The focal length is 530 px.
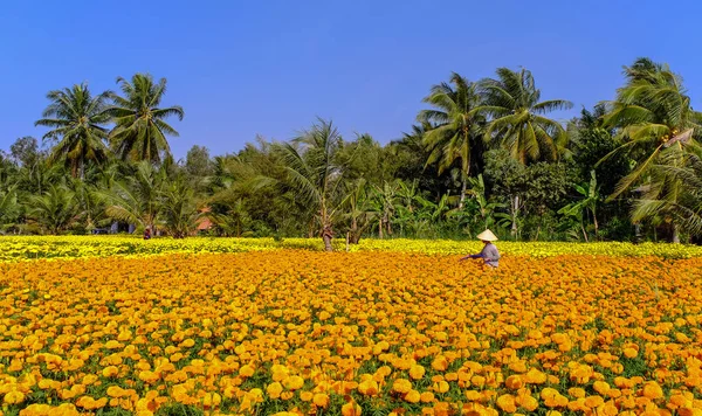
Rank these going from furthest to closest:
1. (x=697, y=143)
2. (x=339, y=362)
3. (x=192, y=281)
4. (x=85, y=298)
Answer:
(x=697, y=143), (x=192, y=281), (x=85, y=298), (x=339, y=362)

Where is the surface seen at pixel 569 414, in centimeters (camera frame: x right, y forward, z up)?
(114, 276, -108)

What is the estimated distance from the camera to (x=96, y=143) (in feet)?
105

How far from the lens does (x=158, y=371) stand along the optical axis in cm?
305

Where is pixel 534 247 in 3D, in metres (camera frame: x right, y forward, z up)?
(4.84, 13.91, -1.04)

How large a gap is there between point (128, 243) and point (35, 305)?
1125 cm

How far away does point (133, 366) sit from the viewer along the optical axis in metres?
3.52

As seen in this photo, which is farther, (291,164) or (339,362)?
(291,164)

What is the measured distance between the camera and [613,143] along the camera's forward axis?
66.3 ft

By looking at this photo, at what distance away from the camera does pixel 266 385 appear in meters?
3.01

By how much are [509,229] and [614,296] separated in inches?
627

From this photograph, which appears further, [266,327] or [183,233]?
[183,233]

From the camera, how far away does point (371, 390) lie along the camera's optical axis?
2654 millimetres

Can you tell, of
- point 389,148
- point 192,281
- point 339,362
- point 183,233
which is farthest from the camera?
point 389,148

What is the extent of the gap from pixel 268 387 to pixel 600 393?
1.74 meters

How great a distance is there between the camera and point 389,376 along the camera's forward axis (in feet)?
10.4

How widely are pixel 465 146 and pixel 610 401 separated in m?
23.9

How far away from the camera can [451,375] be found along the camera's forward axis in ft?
9.34

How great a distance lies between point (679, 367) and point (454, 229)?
1680cm

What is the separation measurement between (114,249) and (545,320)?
13114 mm

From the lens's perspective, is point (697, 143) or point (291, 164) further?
point (697, 143)

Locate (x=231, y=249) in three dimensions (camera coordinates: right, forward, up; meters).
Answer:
(-3.17, 13.92, -1.10)

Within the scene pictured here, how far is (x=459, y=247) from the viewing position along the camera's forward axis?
44.3 feet
